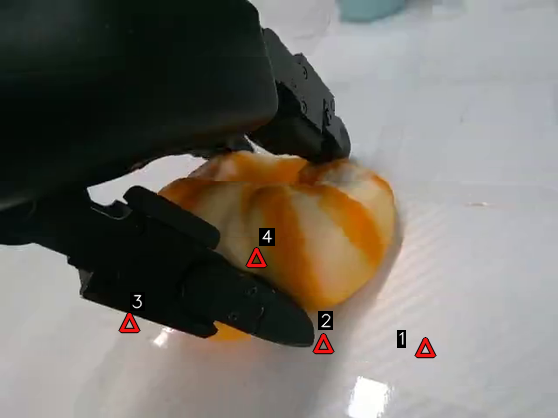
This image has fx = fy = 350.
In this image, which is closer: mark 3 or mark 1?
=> Closer: mark 1
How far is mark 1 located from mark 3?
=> I get 13.7 cm.
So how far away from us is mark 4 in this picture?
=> It's about 12.4 cm away.
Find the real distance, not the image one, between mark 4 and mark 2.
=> Somewhere around 4.5 cm.
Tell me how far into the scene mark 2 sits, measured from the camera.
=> It's 13.5 cm away.
